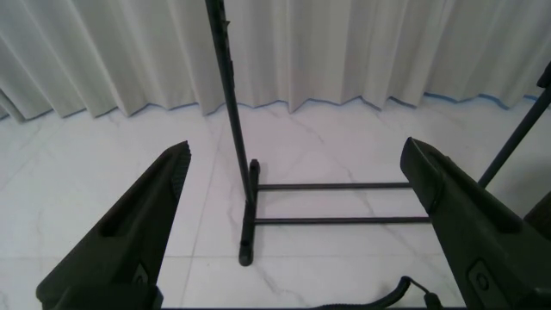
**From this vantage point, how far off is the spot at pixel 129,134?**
About 4.2 feet.

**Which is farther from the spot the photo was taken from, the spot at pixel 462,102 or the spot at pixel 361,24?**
The spot at pixel 462,102 is further.

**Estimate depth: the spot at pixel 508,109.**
It's about 4.3 feet away.

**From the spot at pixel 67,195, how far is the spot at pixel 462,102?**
Just about 5.8 feet.

